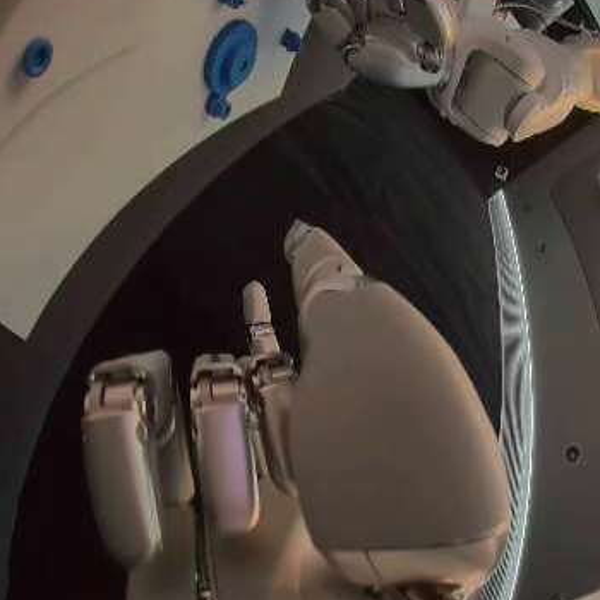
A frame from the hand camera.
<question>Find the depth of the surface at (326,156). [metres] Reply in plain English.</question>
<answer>Roughly 1.03 m from the viewpoint.</answer>
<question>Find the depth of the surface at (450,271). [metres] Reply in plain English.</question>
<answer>Roughly 1.19 m from the viewpoint.</answer>
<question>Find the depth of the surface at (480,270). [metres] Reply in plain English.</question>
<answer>Roughly 1.40 m from the viewpoint.</answer>
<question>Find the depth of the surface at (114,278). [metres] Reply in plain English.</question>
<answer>Roughly 0.22 m from the viewpoint.</answer>
